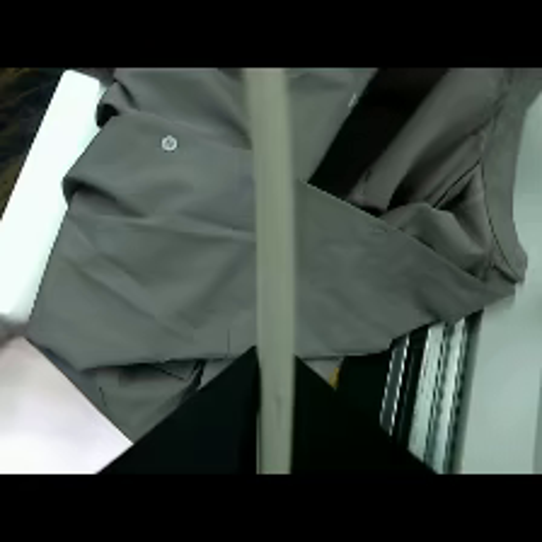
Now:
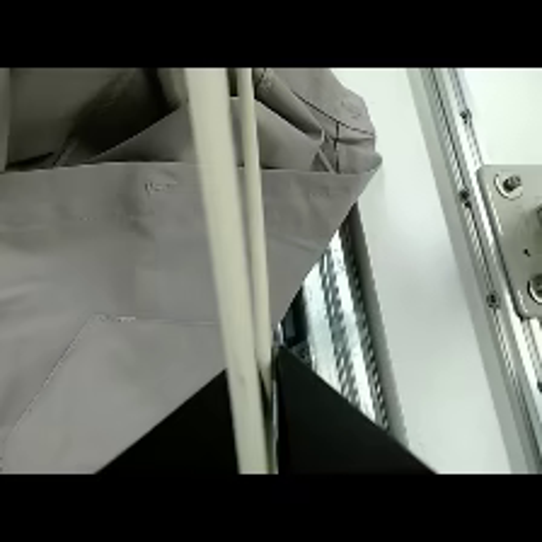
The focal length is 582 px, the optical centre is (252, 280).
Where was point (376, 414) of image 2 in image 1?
[454, 370]
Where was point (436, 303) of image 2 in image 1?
[521, 321]
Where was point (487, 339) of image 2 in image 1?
out of view
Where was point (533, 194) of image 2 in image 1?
out of view
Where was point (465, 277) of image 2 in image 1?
out of view
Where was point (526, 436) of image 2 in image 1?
out of view
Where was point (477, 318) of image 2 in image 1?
out of view
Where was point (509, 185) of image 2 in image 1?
out of view
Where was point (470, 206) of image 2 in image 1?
out of view
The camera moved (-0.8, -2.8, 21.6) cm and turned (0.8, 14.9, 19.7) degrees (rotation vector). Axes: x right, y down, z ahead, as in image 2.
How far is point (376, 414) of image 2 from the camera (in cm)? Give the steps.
Same point in image 1: (454, 370)
Lens distortion: small
With the camera's turn undone = (454, 370) rotated by (-0.8, -14.9, -19.7) degrees = (317, 328)
Parallax in y = 328 - 414 = -86 px
Pixels from centre = 328 - 280 = 48 px
Depth = (focal length * move down - pixels from centre * move ahead) / parallax = (582 * (-2.8) - 48 * 21.6) / (-86) = (-1629.6 - 1036.8) / (-86) = -2666.4 / (-86) = 31.0 cm
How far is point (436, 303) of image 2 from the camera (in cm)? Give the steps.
Same point in image 1: (521, 321)
Lens distortion: small
With the camera's turn undone = (521, 321) rotated by (-0.8, -14.9, -19.7) degrees = (356, 264)
Parallax in x = 356 - 436 = -80 px
Pixels from centre = 356 - 252 = 104 px
Depth = (focal length * move right - pixels from centre * move ahead) / parallax = (582 * (-0.8) - 104 * 21.6) / (-80) = (-465.6 - 2246.4) / (-80) = -2712 / (-80) = 33.9 cm
